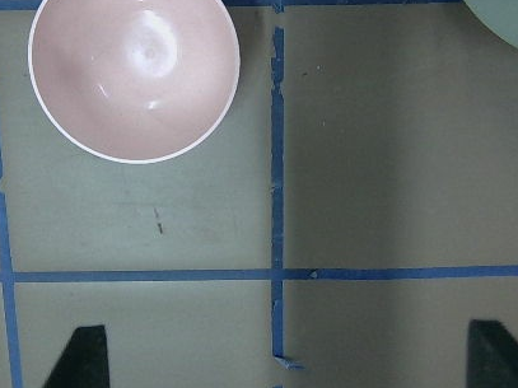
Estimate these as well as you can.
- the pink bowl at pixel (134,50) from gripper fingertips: 0.349 metres
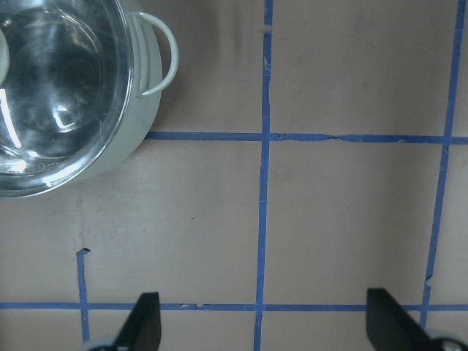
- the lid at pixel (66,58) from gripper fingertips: 0.347 metres
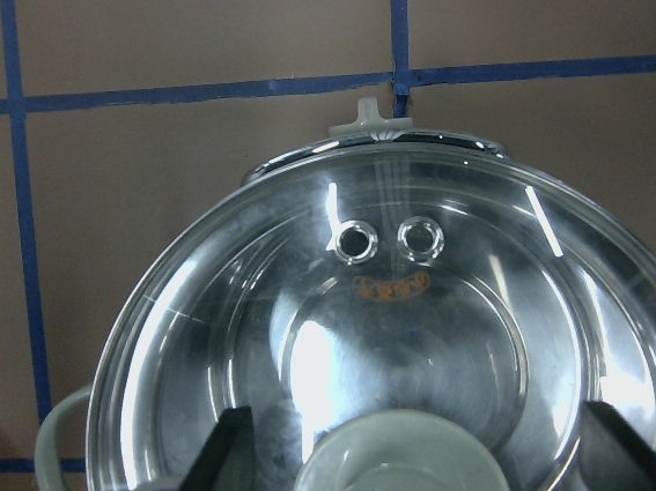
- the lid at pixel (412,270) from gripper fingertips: 0.129 metres
